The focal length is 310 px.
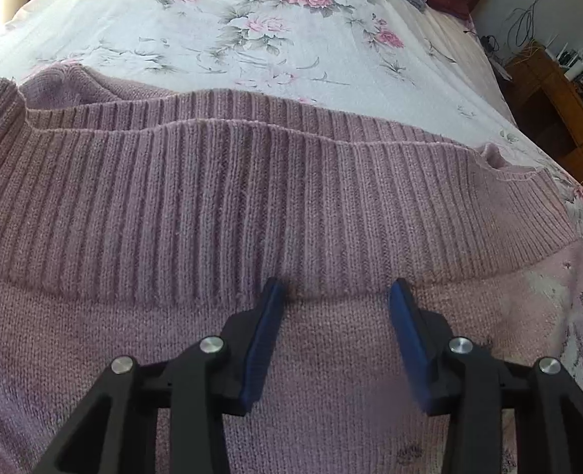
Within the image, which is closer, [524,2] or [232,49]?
[232,49]

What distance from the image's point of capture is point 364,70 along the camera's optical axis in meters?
0.530

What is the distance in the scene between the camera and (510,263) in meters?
0.152

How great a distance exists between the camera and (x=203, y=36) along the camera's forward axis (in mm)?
478

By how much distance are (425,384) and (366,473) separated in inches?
2.71

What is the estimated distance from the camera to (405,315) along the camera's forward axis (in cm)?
10.0

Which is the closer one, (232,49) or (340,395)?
(340,395)

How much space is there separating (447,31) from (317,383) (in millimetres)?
1329

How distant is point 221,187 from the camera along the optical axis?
0.390 ft

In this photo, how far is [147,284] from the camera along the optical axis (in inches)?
4.40

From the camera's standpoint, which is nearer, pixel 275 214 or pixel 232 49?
pixel 275 214

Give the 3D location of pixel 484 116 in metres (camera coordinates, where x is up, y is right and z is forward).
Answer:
(0.263, 0.419, 0.546)

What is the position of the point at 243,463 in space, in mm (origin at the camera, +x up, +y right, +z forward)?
(-87, -22, 96)

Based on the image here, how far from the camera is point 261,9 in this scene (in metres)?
0.560

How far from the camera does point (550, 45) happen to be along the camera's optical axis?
1348mm

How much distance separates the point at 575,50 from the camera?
4.248 feet

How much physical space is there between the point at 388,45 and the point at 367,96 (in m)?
0.276

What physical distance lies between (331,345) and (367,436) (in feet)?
0.143

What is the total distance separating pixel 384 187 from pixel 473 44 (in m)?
1.371

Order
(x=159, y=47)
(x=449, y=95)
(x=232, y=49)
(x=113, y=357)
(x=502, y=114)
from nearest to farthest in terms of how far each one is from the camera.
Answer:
(x=113, y=357)
(x=159, y=47)
(x=232, y=49)
(x=449, y=95)
(x=502, y=114)

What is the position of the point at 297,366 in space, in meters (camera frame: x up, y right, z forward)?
(-0.051, 0.001, 0.115)

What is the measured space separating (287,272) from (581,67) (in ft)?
7.960

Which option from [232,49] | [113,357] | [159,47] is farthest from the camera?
[232,49]
